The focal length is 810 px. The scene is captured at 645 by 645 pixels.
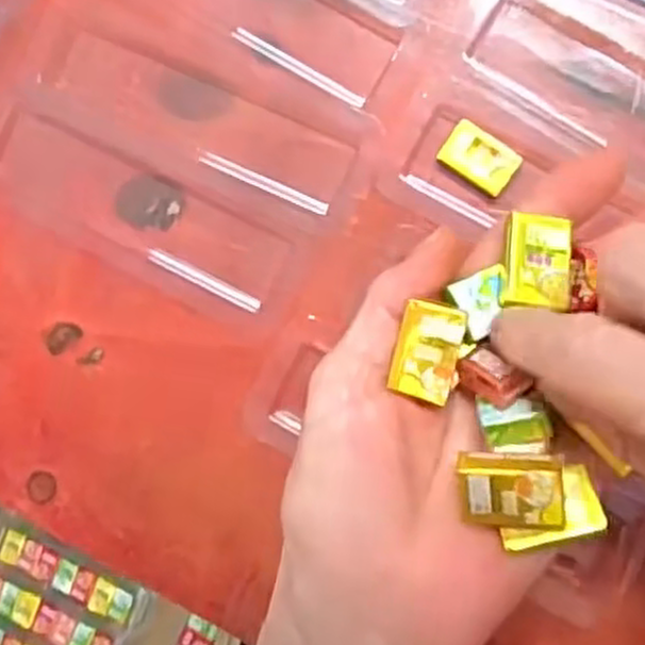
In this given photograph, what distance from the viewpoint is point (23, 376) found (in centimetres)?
31.6

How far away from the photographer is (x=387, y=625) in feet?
0.704

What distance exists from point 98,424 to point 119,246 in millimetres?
67

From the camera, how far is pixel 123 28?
29.5cm

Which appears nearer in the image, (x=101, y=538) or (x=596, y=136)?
(x=596, y=136)

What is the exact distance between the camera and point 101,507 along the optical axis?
31.2 centimetres

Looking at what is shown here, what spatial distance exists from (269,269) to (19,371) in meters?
0.106

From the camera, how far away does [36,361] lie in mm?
315

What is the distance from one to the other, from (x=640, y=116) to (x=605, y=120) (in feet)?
0.040

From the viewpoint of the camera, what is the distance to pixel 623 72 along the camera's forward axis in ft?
0.891

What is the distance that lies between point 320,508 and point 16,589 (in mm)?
563

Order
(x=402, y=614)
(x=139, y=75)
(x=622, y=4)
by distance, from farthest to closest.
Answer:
1. (x=139, y=75)
2. (x=622, y=4)
3. (x=402, y=614)

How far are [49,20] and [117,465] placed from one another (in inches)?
6.73

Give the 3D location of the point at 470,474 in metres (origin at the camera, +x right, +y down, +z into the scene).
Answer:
(0.036, 0.035, 0.202)

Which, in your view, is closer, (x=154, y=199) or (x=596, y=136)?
(x=596, y=136)

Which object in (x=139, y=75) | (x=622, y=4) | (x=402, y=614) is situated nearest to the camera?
(x=402, y=614)

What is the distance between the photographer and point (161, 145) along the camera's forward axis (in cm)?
29.9

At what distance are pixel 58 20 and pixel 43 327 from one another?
118 mm

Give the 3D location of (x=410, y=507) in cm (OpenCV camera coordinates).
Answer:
(2.2, 4.6, 21.7)

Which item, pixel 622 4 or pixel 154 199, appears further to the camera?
pixel 154 199

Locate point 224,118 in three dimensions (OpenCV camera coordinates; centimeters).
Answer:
(-3.7, -7.6, 29.3)

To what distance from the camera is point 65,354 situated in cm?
31.4

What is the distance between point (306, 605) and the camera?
0.220m
